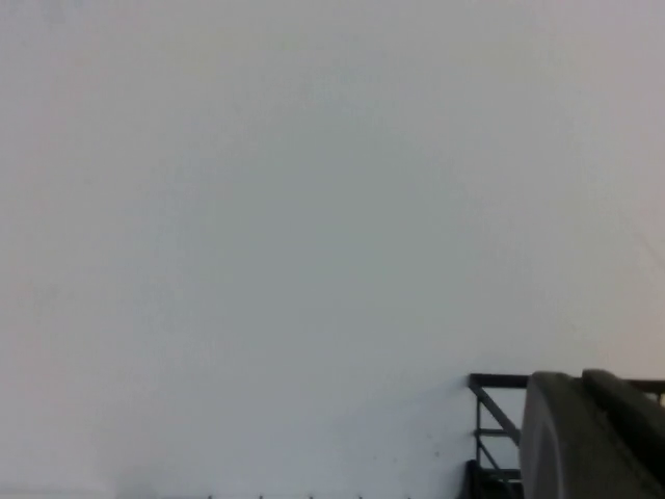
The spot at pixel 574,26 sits 22 in from the camera.
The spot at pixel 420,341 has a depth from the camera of 24 in.
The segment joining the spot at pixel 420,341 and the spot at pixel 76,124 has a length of 15 in.
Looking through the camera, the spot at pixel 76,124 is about 21 in away.
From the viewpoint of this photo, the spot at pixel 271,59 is 22 in away.
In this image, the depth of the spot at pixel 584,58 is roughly 23 in.
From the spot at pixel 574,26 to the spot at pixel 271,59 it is 11 in.
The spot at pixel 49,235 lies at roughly 22 in from the camera.
